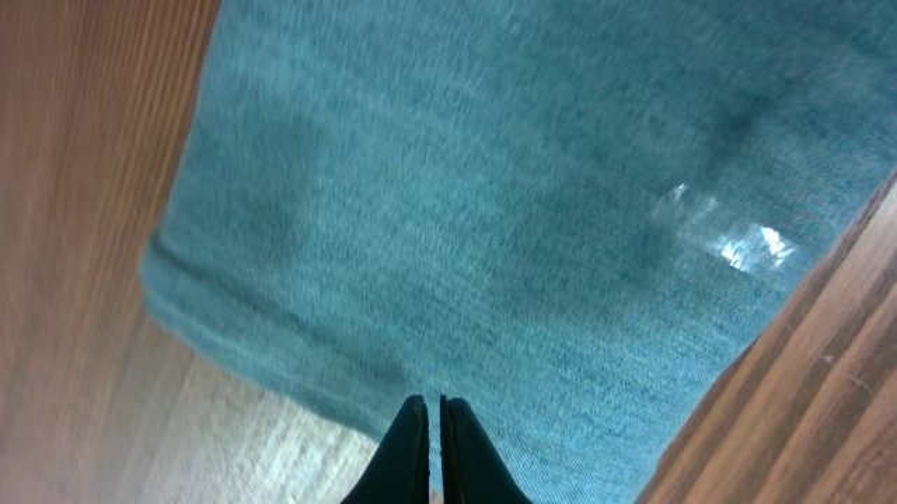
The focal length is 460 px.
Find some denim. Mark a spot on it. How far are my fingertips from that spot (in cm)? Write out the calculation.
Where the fingertips would meet: at (443, 417), depth ≈ 9.5 cm
Denim: at (409, 247), depth ≈ 12.6 cm
Ahead = object depth - fingertip depth = 12.6 - 9.5 = 3.1 cm
Right of the fingertips ≈ -0.9 cm
Down from the fingertips ≈ -3.6 cm
Straight-line distance = √(ahead² + right² + down²) = √(3.1² + (-0.9)² + (-3.6)²) = 4.8 cm
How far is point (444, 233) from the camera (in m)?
0.125
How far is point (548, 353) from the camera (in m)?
0.119
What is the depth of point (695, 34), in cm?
10.3
